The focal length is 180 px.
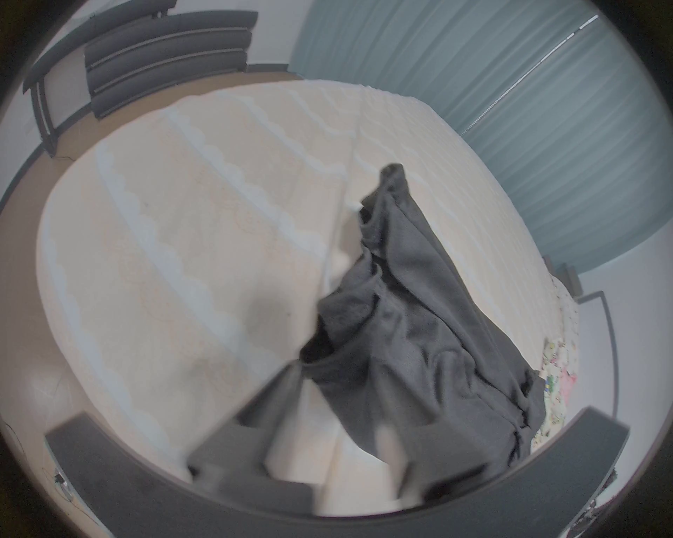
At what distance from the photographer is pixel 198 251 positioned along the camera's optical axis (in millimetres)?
96

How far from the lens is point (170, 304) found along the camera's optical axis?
0.079m

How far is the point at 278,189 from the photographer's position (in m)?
0.137

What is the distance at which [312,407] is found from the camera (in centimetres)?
9.3

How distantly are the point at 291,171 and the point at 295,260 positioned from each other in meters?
0.087

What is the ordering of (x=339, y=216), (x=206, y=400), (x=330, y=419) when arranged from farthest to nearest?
(x=339, y=216) > (x=330, y=419) > (x=206, y=400)

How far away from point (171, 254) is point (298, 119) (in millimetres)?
207

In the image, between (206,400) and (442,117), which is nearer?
(206,400)

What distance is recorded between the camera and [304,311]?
0.112 metres

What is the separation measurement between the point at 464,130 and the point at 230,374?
5.505 feet

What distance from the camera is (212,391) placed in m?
0.074

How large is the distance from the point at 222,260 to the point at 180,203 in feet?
0.180

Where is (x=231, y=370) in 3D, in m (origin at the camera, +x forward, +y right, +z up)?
(0.083, -0.057, -0.055)

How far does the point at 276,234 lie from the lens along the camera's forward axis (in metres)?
0.122

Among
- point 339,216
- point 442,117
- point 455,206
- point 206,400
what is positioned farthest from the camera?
point 442,117

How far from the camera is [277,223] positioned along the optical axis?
12.6 centimetres

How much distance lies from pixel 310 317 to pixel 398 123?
0.458 m

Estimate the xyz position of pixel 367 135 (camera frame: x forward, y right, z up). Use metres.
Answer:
(0.241, 0.049, 0.207)

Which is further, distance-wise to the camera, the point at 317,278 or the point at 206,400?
the point at 317,278

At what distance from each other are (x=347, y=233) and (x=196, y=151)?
0.489 ft

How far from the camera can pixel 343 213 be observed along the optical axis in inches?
6.15

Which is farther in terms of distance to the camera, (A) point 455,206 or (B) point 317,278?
(A) point 455,206

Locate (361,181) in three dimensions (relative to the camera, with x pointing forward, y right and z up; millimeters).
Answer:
(186, 27, 96)
